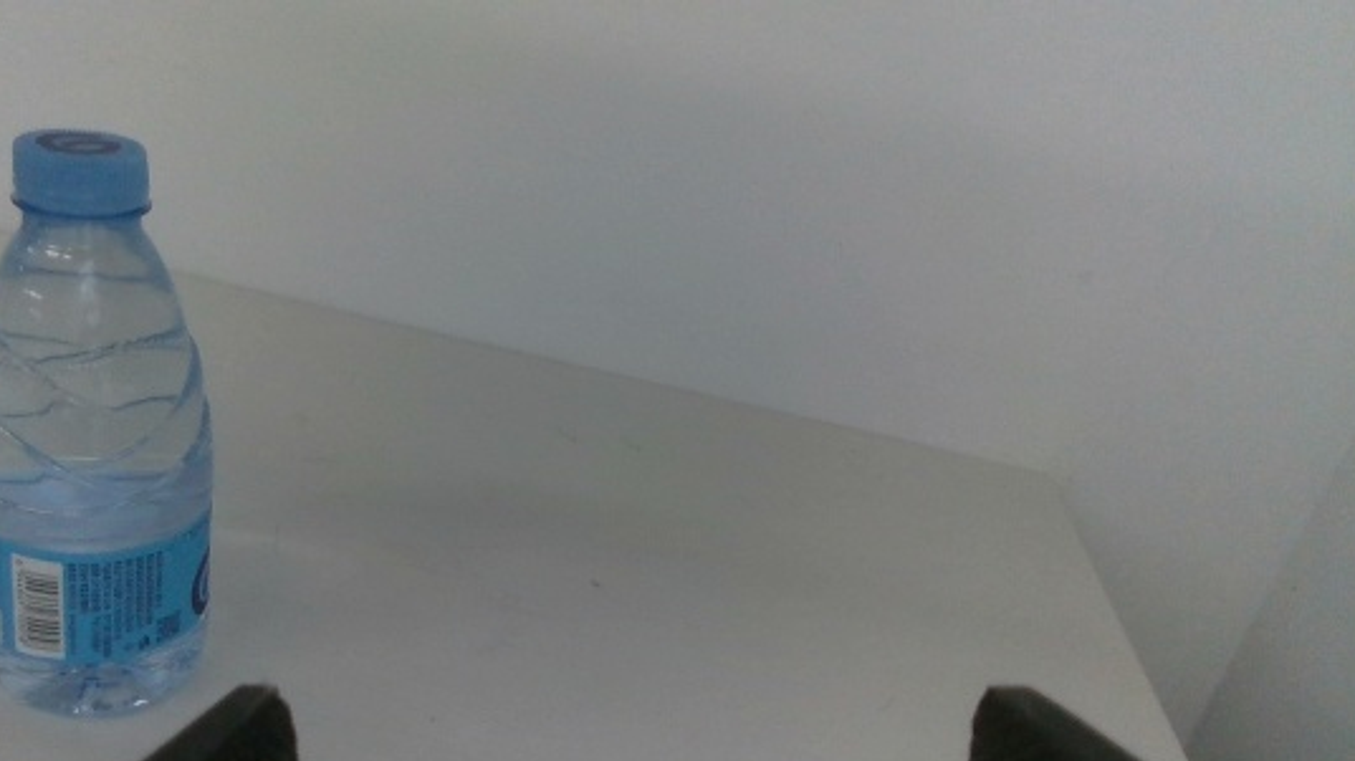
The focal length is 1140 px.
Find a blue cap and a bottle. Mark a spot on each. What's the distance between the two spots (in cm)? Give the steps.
Blue cap: pixel (77, 165), depth: about 28.3 cm
Bottle: pixel (87, 443), depth: about 30.6 cm
Offset in the image plane: about 6.9 cm
Depth offset = 30.6 - 28.3 = 2.3 cm
Straight-line distance = sqrt(offset in the image plane^2 + depth offset^2) = sqrt(6.9^2 + 2.3^2) = 7.3 cm
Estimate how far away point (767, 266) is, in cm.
62.4
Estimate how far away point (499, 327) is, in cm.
65.9
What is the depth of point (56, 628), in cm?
32.5
